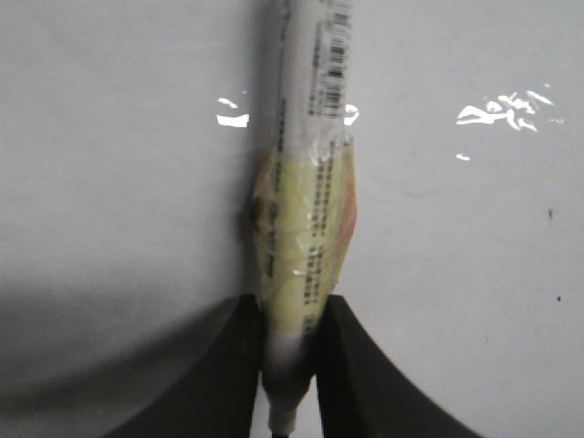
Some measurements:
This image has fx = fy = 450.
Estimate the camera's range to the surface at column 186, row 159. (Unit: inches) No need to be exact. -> 5 in.
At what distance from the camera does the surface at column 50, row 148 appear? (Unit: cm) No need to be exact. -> 11 cm.
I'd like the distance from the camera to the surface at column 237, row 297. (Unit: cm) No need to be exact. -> 13 cm.
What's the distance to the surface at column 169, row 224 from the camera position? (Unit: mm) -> 123 mm.
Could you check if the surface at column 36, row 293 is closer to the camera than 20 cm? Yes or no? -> Yes.
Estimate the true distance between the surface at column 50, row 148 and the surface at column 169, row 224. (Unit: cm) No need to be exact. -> 3 cm.
